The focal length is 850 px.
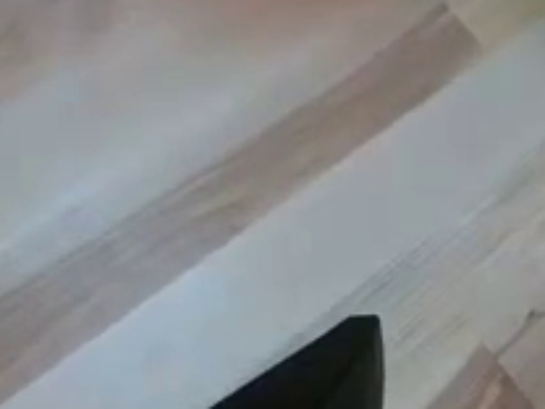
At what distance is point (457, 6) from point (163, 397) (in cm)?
19.8

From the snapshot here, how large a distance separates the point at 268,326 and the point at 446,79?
0.411 feet

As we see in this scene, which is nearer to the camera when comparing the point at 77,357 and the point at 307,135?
the point at 77,357

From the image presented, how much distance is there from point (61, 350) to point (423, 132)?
15.6 cm

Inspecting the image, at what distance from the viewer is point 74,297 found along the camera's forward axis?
0.322 m

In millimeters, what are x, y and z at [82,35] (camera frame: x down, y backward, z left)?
(-64, -349, 69)

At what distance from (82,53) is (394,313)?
153 millimetres

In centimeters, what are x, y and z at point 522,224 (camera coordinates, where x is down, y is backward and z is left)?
(0.8, -33.7, -10.2)

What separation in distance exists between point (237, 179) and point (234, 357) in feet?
0.220

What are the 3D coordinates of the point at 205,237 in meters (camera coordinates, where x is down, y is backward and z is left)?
(0.012, -0.329, 0.023)

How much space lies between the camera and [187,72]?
1.137ft

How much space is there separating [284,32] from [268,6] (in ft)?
0.042

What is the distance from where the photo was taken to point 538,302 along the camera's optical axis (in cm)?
32.8

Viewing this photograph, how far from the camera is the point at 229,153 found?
339mm

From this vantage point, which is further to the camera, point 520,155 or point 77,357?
point 520,155

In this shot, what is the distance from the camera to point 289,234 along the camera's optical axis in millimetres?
331

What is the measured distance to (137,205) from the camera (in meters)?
0.332

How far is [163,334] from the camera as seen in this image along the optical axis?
319mm

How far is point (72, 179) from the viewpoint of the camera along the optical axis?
0.333 metres

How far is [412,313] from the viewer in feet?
1.065
